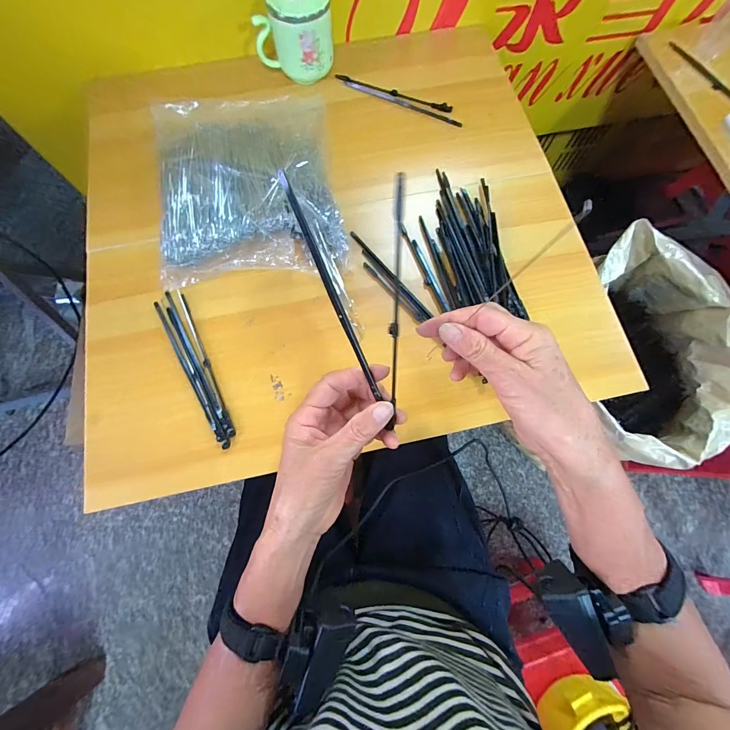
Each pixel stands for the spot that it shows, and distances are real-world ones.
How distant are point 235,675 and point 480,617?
11.18 inches

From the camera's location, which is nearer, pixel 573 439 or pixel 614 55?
pixel 573 439

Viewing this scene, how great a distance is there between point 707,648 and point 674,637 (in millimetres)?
21

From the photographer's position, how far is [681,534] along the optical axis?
808 mm

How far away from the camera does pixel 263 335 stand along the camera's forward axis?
1.223ft

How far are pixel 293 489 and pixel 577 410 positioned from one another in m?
0.194

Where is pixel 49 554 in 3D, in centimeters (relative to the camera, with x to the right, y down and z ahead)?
(-73.4, 44.2, 77.1)

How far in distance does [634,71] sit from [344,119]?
0.606 m

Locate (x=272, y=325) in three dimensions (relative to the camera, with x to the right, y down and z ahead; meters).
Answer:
(-0.106, -0.045, 0.377)

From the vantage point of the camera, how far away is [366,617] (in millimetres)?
326

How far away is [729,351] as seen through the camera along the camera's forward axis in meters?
0.515

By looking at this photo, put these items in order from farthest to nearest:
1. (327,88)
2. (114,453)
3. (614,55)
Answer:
(614,55) → (327,88) → (114,453)

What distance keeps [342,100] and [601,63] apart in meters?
0.527

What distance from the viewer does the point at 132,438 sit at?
0.344m

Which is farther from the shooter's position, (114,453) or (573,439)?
(114,453)

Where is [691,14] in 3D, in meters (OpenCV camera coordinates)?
(0.547, -0.586, 0.554)

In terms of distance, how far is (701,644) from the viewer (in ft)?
0.734

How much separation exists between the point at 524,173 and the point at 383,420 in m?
0.380

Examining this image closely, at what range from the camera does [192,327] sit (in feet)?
1.216

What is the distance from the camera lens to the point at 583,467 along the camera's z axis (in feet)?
0.664

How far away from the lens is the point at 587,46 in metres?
0.579

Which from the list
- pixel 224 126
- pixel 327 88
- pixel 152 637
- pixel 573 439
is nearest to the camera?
pixel 573 439

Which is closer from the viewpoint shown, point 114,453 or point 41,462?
point 114,453
